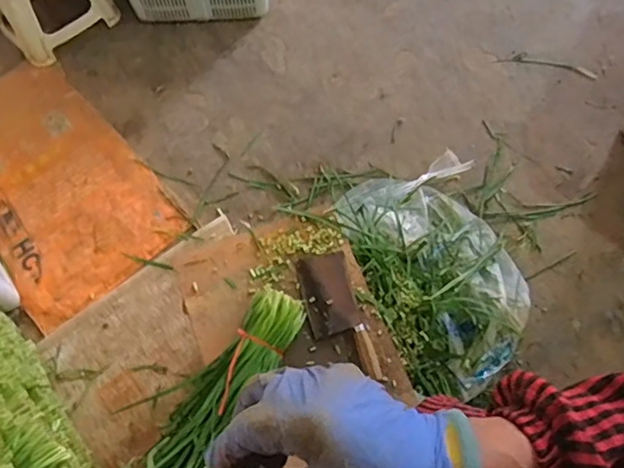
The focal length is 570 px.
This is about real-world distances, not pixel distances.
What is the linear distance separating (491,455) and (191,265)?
86.9 cm

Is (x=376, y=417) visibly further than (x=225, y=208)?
No

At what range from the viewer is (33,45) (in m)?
1.568

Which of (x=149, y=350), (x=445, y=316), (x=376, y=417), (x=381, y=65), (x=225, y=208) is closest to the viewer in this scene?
(x=376, y=417)

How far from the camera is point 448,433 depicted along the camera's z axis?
31.6cm

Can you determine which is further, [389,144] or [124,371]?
[389,144]

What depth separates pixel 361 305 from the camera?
43.71 inches

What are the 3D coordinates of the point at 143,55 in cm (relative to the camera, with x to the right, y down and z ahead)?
(-48.9, -52.0, 166.8)

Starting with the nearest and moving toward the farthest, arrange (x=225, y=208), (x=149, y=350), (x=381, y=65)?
(x=149, y=350) < (x=225, y=208) < (x=381, y=65)

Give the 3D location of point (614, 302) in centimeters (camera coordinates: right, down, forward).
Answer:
(71.2, 16.1, 134.9)

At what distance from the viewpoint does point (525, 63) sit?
174.4cm

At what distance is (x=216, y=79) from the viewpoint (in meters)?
1.643

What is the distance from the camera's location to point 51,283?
1.379 m

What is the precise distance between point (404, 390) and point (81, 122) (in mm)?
1108

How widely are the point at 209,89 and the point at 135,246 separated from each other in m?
0.507

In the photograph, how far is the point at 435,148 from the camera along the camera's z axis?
1.614 metres

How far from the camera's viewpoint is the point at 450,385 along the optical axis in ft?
3.835

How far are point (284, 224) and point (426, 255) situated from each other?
1.052 ft

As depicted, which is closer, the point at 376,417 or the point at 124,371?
the point at 376,417

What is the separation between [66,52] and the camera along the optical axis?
163.5 centimetres

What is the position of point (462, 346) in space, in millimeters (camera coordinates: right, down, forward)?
(312, 233, 1190)

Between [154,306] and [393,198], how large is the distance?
0.618 m

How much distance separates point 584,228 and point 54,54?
1.498m
